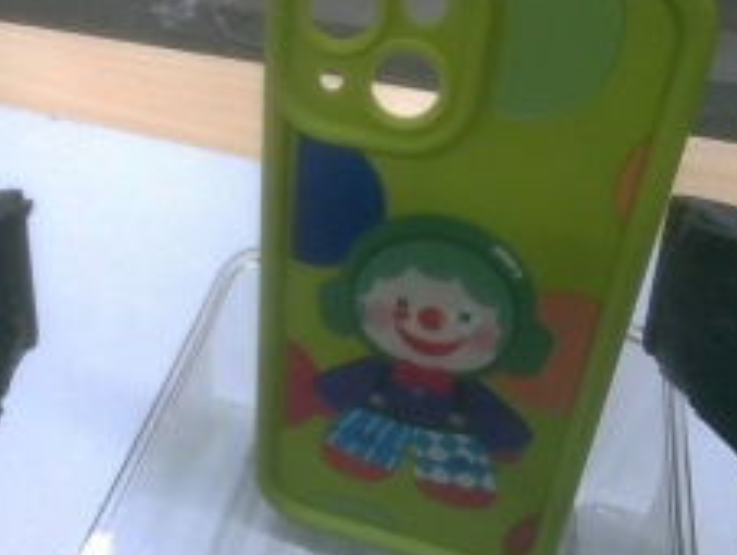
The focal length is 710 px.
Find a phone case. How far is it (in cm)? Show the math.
Location: (467, 197)
Edges: (265, 228), (646, 252)
Span in the image = √((646 - 265)² + (252 - 228)²) = 382 px
Physical span ≈ 7.4 cm
Depth = focal length · physical span / span in the image = 710 · 7.4 / 382 = 13.8 cm
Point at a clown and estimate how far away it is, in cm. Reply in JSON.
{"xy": [428, 295], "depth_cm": 14.9}
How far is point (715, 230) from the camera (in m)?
0.083
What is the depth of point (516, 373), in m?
0.150
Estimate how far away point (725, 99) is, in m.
1.381
